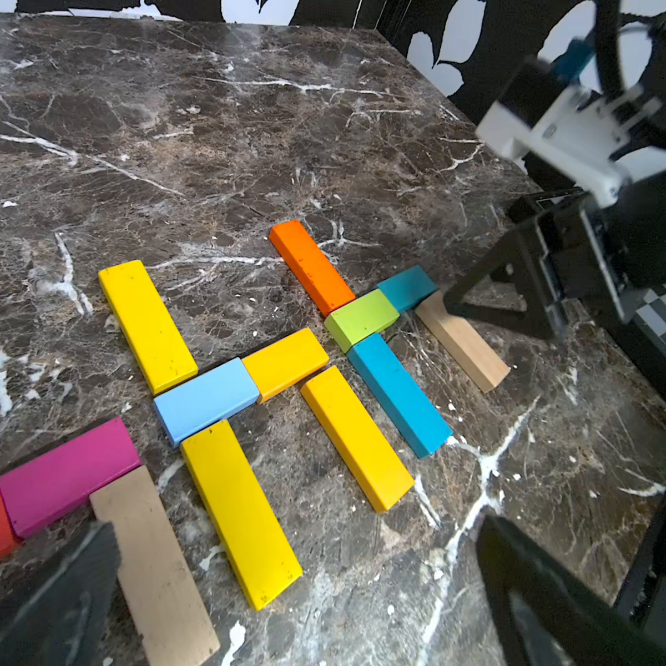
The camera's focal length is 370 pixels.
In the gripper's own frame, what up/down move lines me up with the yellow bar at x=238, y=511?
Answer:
Go 93 mm down.
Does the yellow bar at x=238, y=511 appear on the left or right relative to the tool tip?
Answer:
My answer: left.
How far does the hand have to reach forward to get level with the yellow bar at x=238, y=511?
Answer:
78 mm or so.
